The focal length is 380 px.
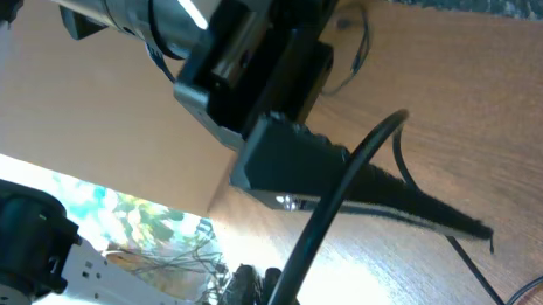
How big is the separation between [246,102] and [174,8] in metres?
0.04

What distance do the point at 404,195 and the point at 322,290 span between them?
0.44 meters

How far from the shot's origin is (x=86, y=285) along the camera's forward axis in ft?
1.14

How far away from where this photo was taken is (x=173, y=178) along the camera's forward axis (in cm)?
99.4

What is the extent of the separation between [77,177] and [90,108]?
0.577 feet

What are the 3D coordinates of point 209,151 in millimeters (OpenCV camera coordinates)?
(-164, -3, 998)

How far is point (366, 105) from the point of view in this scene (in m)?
0.58

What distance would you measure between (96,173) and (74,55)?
28.5 cm

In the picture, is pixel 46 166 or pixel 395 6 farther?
pixel 46 166

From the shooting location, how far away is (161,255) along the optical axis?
2.62 metres

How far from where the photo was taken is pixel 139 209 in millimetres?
2571

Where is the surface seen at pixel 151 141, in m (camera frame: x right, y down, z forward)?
(-0.302, -0.026, 0.944)

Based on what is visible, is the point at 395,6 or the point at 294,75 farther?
the point at 395,6

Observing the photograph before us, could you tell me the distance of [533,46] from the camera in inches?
14.83

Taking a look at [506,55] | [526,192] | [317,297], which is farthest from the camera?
[317,297]

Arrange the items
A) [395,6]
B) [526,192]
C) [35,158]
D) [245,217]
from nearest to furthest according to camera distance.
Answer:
1. [526,192]
2. [395,6]
3. [245,217]
4. [35,158]

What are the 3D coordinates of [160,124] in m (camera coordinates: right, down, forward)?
(-0.277, -0.070, 0.937)

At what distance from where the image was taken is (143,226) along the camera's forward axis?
2.60m

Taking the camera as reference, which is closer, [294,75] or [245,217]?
[294,75]

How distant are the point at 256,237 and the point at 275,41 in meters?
0.64

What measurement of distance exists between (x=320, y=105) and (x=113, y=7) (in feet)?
1.90

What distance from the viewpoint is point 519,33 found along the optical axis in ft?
1.30

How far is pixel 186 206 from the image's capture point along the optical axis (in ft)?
3.39
